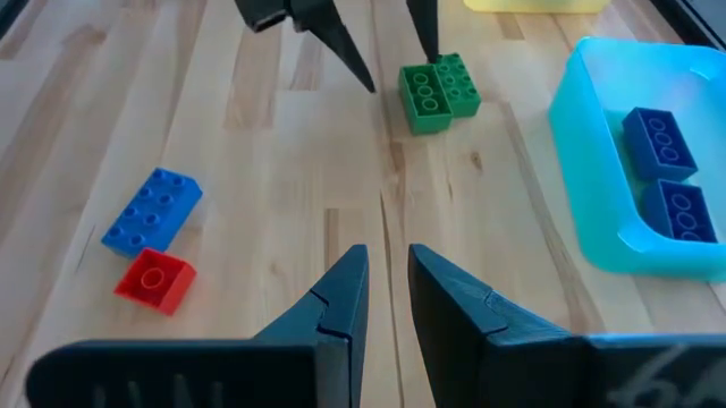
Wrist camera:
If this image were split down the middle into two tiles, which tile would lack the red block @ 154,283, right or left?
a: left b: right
b: right
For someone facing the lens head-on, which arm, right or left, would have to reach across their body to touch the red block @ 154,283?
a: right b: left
b: left
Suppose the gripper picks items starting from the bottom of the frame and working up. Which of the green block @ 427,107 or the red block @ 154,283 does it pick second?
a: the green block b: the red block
a: the green block
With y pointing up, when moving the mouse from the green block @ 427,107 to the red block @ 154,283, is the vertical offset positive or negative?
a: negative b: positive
a: negative
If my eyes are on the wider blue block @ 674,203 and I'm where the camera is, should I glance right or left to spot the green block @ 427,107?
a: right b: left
b: left
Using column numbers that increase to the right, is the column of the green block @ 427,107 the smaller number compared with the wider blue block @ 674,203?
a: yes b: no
a: yes
